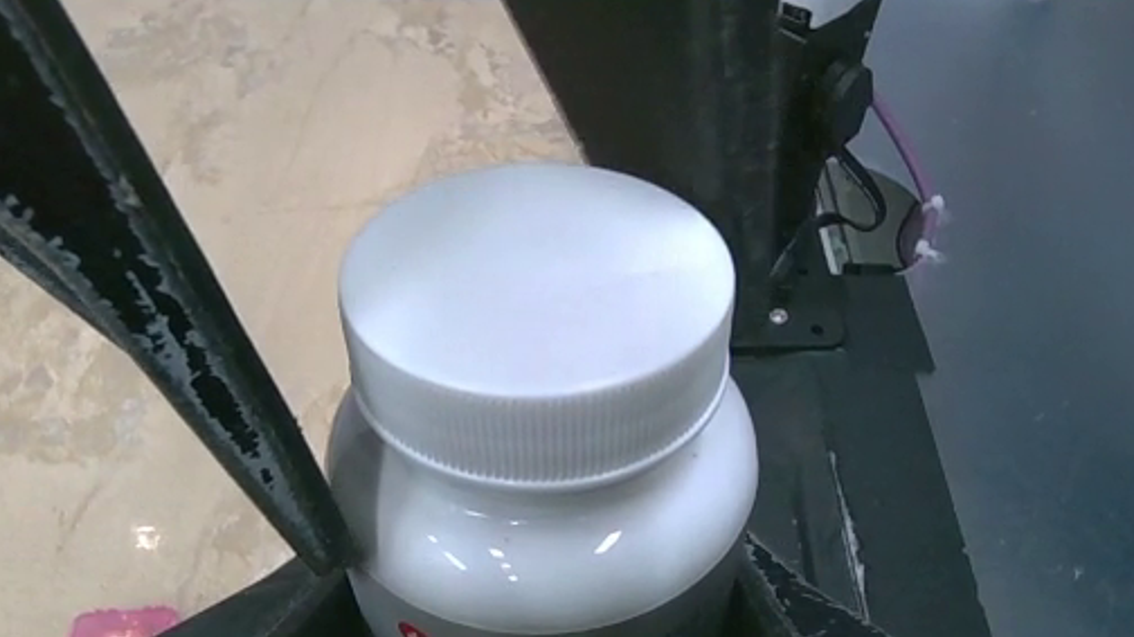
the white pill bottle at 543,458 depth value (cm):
7.8
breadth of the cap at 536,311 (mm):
35
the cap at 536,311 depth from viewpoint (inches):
3.2
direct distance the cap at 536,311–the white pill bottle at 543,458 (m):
0.013
